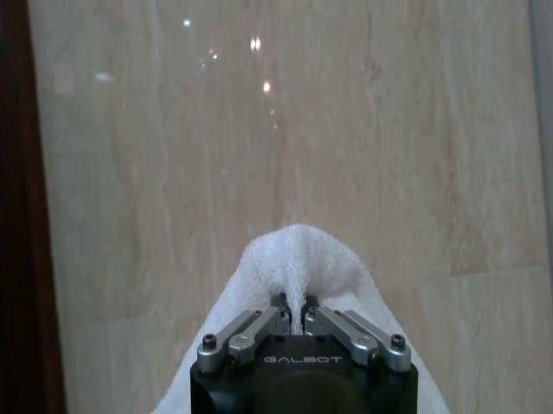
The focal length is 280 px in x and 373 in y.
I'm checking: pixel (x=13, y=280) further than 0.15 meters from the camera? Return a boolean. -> true
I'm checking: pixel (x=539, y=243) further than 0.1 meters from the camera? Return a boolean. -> true
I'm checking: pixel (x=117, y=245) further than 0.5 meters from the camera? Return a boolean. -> false
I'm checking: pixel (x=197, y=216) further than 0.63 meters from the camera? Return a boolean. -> false
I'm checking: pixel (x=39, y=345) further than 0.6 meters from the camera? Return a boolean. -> false
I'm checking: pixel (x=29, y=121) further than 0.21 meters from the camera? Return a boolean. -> true
